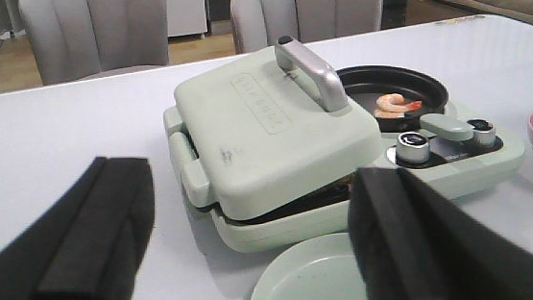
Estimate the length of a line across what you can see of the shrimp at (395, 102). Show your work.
True size ≈ 5.6 cm
Edge pixels: (376, 102), (421, 102)
Apparent size = 421 - 376 = 45 px
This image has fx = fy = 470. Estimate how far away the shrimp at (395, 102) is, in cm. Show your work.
Depth = focal length · true size / apparent size = 470 · 5.6 / 45 = 58.5 cm
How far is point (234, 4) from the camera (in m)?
1.37
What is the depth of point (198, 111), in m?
0.53
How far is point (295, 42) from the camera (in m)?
0.54
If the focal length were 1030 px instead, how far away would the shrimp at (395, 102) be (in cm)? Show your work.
Depth = focal length · true size / apparent size = 1030 · 5.6 / 45 = 128.2 cm
